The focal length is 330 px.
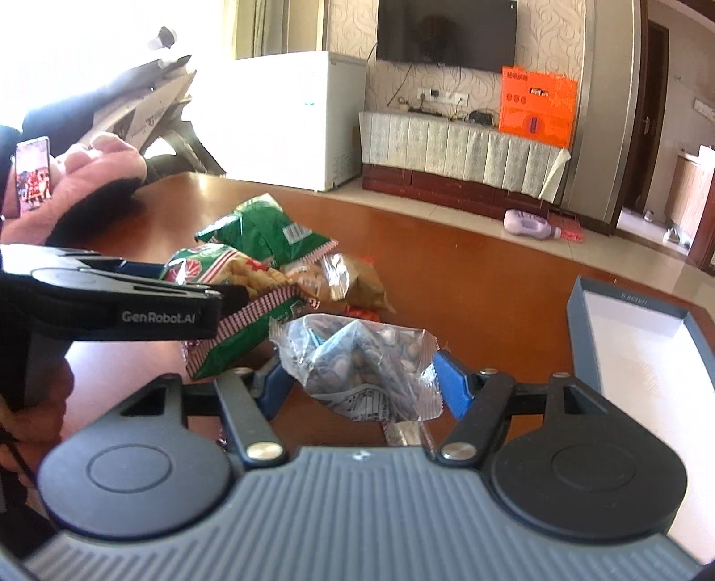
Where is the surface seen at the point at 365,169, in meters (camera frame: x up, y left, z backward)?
(0.708, -0.024, -2.160)

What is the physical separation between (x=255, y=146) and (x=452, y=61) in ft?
4.899

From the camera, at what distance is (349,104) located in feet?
6.706

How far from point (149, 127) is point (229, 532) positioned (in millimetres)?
1294

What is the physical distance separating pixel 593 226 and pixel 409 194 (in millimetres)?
1354

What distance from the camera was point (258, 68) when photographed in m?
1.822

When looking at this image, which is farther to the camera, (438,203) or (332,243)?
(438,203)

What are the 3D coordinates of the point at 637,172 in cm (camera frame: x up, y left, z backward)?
(112.0, -299.3, -257.3)

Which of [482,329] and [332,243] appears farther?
[332,243]

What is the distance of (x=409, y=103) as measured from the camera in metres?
2.210

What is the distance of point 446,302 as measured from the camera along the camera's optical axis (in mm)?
340

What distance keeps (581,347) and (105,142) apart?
2.580ft

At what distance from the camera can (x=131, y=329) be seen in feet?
0.358

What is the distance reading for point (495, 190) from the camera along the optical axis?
1826mm

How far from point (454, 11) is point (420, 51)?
40.4 centimetres

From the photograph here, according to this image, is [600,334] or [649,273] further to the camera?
[649,273]

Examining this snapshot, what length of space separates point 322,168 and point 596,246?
1806mm

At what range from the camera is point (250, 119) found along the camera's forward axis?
6.729 ft

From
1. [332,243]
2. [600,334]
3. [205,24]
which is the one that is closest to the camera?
[600,334]

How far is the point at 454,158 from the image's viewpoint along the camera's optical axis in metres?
1.835

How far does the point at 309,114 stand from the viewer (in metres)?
1.856

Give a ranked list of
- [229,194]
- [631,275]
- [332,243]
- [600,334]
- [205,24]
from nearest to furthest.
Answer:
[600,334]
[332,243]
[229,194]
[631,275]
[205,24]

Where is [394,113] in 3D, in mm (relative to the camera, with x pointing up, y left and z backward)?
(1050, -211, -1987)
